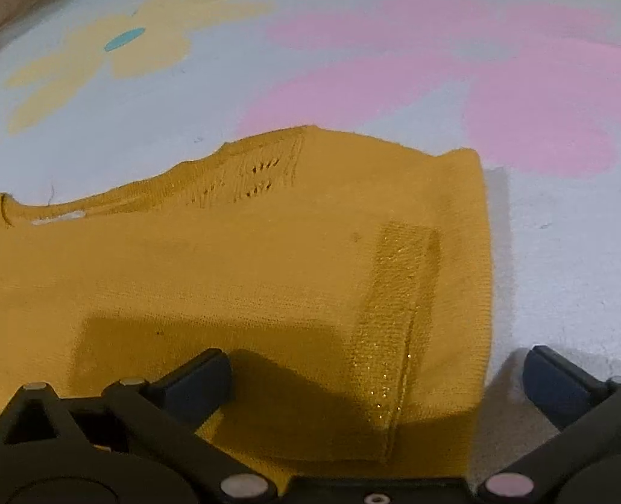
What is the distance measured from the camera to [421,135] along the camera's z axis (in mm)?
193

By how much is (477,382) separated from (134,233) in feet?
0.459

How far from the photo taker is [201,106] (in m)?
0.249

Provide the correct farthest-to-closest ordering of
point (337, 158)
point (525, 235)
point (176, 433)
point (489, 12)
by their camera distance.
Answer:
point (489, 12) → point (337, 158) → point (525, 235) → point (176, 433)

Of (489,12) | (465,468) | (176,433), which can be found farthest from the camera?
(489,12)

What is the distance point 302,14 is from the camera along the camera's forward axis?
306 mm

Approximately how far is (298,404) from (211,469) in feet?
0.202

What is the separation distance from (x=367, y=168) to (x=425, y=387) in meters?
0.088

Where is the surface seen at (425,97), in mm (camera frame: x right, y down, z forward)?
(56, -78, 211)

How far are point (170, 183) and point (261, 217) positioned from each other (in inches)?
2.76

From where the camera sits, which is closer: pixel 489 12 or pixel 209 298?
pixel 209 298

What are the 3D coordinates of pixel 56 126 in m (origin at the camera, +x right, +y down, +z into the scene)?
(-0.194, -0.093, 0.290)

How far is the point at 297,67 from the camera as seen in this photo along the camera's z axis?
25.4cm

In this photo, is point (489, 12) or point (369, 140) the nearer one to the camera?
point (369, 140)

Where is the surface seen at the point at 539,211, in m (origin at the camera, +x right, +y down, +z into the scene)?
(0.086, -0.016, 0.153)

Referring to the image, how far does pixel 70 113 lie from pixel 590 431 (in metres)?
0.358

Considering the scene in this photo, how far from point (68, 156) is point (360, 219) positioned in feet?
0.693

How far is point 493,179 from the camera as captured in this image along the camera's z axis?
0.168 meters

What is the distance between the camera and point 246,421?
122mm

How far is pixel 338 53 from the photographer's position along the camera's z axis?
0.838 feet

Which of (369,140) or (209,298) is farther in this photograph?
(369,140)

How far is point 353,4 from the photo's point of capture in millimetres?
303

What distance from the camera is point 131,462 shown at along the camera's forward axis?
6.2cm
